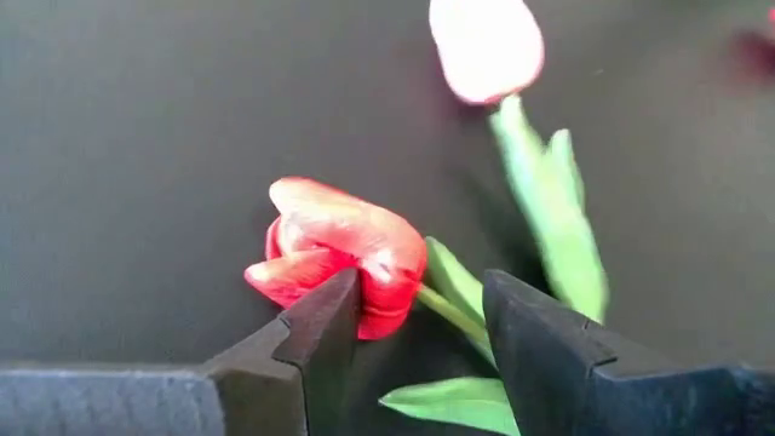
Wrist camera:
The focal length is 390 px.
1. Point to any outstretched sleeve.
I don't see the outstretched sleeve anywhere in the frame.
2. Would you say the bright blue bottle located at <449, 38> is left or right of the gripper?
The camera can't see the bright blue bottle from here.
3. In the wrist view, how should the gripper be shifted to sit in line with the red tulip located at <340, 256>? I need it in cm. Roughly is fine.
Left by 2cm / up by 1cm
